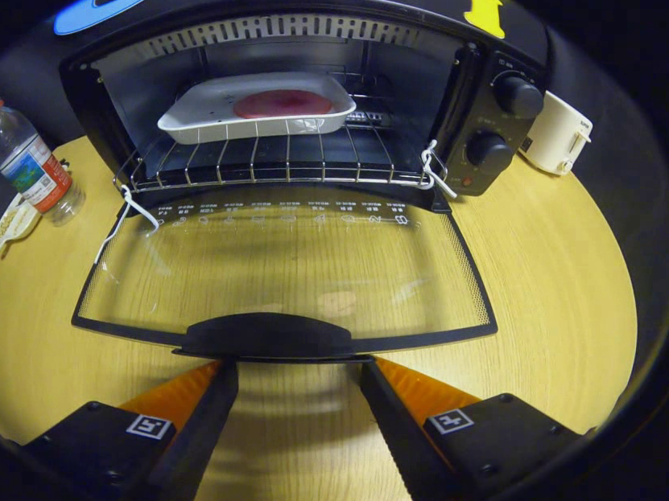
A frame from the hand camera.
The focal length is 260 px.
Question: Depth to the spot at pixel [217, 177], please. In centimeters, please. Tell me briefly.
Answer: The distance from the camera to the spot at pixel [217, 177] is 16.8 centimeters.

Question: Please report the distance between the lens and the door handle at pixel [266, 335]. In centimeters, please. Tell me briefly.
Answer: The door handle at pixel [266, 335] sits 14.3 centimeters from the camera.

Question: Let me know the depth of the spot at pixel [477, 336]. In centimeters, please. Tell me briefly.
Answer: The distance from the camera to the spot at pixel [477, 336] is 17.0 centimeters.

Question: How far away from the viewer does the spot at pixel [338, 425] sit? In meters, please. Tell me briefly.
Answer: The estimated depth of the spot at pixel [338, 425] from the camera is 0.129 meters.

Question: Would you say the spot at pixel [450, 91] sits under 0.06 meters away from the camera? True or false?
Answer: false

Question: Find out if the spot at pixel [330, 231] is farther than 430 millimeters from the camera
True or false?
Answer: false

